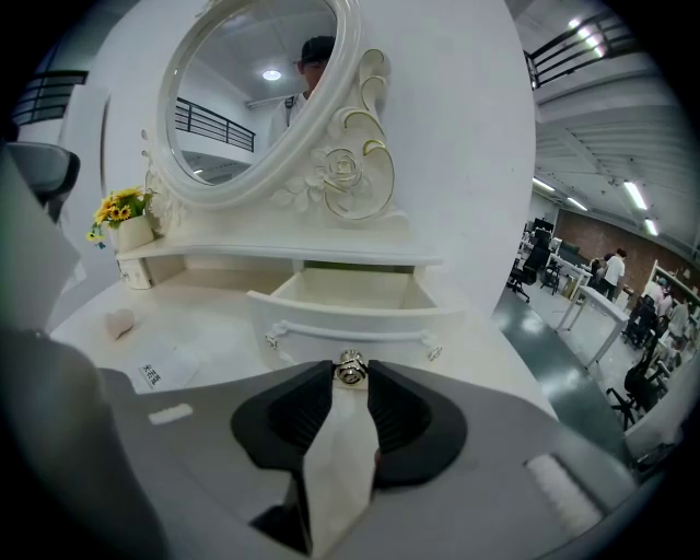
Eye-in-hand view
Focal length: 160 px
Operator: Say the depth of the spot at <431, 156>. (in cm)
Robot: around 22.9 cm
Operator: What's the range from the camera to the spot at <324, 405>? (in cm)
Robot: around 9.2 cm
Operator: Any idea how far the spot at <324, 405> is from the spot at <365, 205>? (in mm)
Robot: around 264 mm
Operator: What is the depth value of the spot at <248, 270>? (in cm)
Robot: around 31.2 cm
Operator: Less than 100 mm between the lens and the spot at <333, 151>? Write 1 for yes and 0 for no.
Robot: 0
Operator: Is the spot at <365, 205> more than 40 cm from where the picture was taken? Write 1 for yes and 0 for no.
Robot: 0
